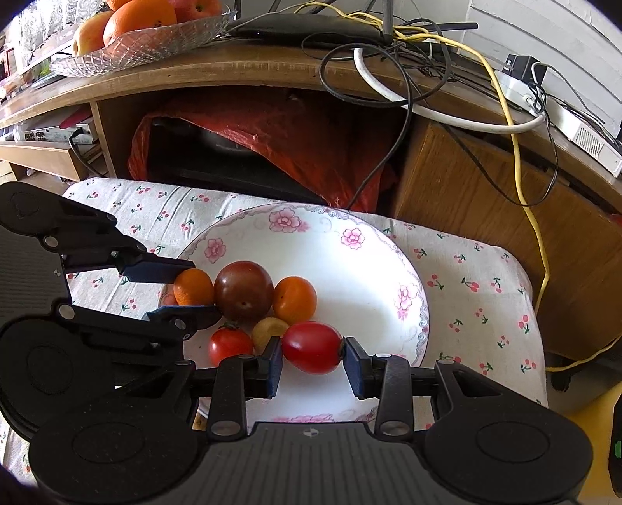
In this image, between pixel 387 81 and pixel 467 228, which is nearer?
pixel 387 81

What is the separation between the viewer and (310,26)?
0.812 ft

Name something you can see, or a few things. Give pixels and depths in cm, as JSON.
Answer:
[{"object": "tomato", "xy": [311, 346], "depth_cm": 13.1}, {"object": "plate", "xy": [408, 272], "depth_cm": 20.3}]

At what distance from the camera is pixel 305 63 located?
0.19m

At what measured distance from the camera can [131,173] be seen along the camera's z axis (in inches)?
13.07

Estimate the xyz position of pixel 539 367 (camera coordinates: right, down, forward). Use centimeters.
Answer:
(19.8, 8.1, 18.4)

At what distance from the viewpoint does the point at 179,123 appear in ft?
1.06

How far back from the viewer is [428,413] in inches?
6.63

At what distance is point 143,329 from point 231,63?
21.9 cm

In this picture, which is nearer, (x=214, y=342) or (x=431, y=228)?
(x=214, y=342)

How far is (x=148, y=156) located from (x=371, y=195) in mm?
321

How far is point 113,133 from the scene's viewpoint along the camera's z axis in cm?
30.0

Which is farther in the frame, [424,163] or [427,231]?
[427,231]

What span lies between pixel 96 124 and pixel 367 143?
0.40 m

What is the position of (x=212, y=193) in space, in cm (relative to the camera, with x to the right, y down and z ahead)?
(-10.4, -8.4, 28.1)

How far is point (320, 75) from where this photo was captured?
0.17 m

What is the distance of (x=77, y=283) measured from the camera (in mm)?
203

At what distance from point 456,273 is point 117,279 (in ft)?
0.99
